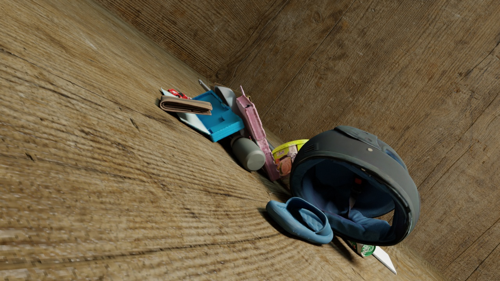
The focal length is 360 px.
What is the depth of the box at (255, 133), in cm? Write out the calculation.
Opposite edges: (240, 86), (278, 178)
True size ≈ 27.4 cm
Apparent size = √((278 − 240)² + (178 − 86)²) = 100 px
Depth = focal length × true size ÷ apparent size = 360 × 27.4 ÷ 100 = 98.6 cm
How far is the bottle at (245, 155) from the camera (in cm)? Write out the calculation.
Opposite edges: (234, 137), (261, 168)
True size ≈ 10.1 cm
Apparent size = √((261 − 234)² + (168 − 137)²) = 41 px
Depth = focal length × true size ÷ apparent size = 360 × 10.1 ÷ 41 = 88.7 cm
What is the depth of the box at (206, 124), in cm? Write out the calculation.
Opposite edges: (192, 97), (230, 135)
True size ≈ 14.1 cm
Apparent size = √((230 − 192)² + (135 − 97)²) = 54 px
Depth = focal length × true size ÷ apparent size = 360 × 14.1 ÷ 54 = 94.0 cm
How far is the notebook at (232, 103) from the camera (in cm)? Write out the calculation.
Opposite edges: (215, 83), (249, 137)
True size ≈ 21.1 cm
Apparent size = √((249 − 215)² + (137 − 83)²) = 64 px
Depth = focal length × true size ÷ apparent size = 360 × 21.1 ÷ 64 = 118.7 cm
